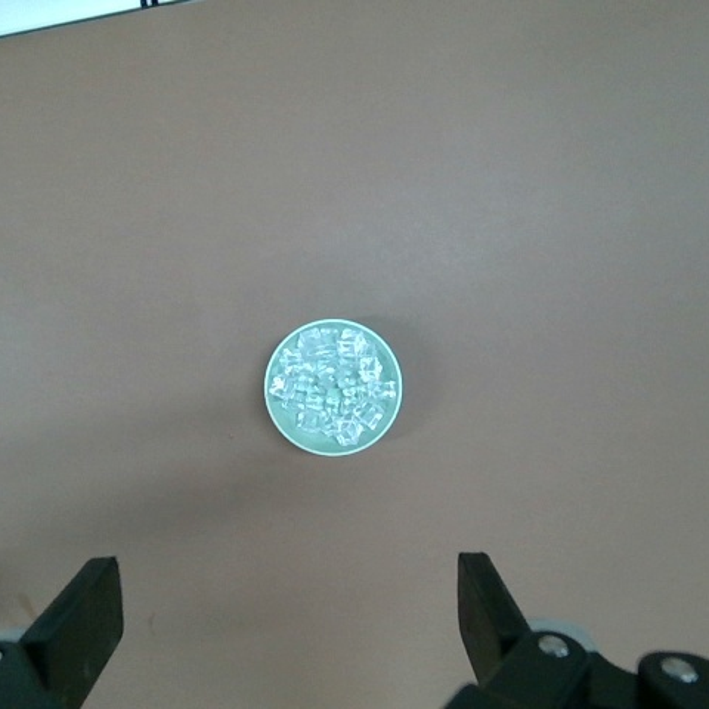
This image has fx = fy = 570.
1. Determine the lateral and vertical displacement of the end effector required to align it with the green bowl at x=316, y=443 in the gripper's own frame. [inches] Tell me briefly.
It's 0.1 in to the right and 2.9 in down.
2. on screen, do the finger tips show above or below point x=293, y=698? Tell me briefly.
In the image, the finger tips are above point x=293, y=698.
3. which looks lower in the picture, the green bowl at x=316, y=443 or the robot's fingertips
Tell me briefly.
The robot's fingertips are lower in the picture.
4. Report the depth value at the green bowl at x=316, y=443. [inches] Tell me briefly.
Estimated at 22.3 in.
